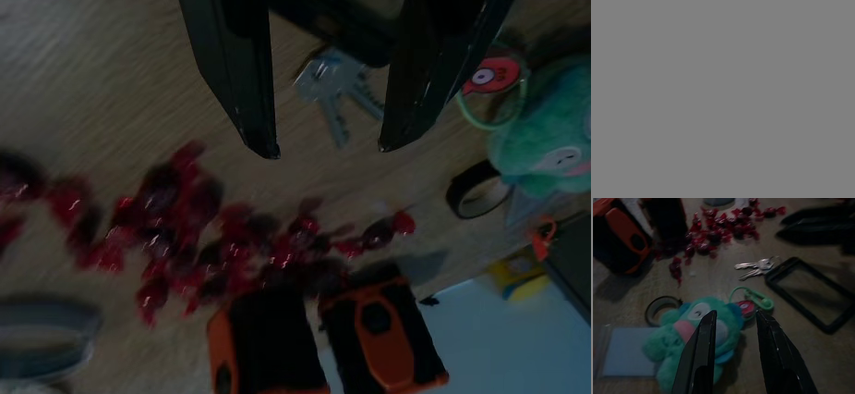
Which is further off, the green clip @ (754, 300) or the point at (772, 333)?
The green clip @ (754, 300), by depth.

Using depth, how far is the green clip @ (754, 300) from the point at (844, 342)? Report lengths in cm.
It comes to 10.4cm.

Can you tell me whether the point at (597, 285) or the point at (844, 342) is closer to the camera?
Pretty sure it's the point at (844, 342).

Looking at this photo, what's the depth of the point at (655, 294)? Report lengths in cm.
23.7cm or so.

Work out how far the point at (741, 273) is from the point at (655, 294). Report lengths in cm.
roughly 13.0cm

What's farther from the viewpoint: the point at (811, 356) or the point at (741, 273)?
The point at (741, 273) is further away.

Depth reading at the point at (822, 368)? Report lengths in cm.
Depth: 16.3cm.

